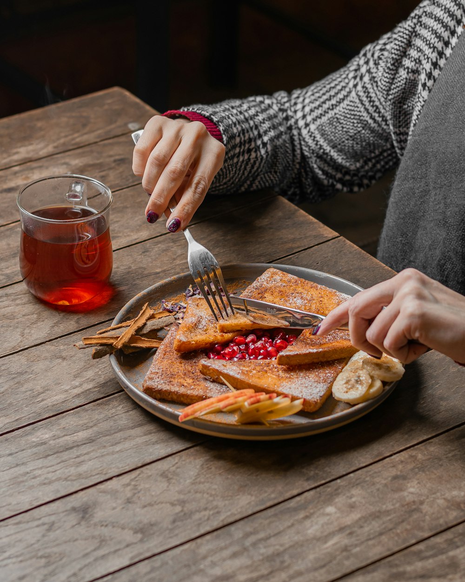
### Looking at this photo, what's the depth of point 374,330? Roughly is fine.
0.86 m

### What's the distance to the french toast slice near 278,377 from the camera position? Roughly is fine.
0.88 m

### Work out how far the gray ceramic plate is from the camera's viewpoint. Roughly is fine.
0.83 m

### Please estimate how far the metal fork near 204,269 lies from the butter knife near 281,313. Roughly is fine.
0.09 m

